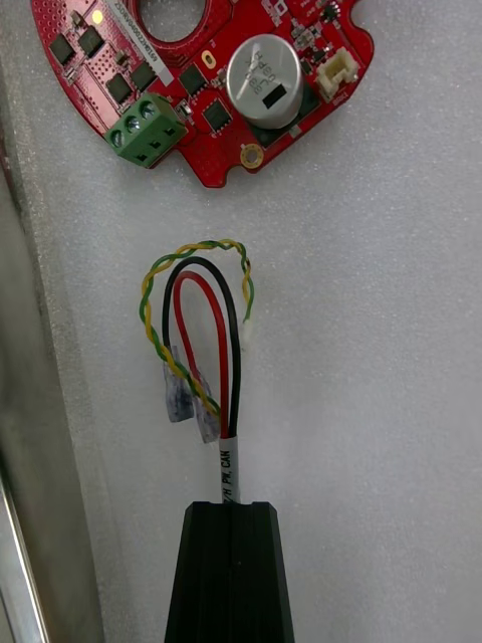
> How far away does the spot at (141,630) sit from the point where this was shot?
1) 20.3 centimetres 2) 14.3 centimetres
2
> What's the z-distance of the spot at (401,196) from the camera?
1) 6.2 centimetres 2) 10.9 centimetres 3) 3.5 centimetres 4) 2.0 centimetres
2
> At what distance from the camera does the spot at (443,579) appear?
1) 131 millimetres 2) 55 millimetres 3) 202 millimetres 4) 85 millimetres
1
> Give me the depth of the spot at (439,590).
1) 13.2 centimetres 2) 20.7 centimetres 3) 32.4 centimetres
1
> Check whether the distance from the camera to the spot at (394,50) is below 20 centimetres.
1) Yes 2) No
1
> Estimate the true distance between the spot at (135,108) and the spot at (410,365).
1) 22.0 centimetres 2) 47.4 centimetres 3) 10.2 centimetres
3
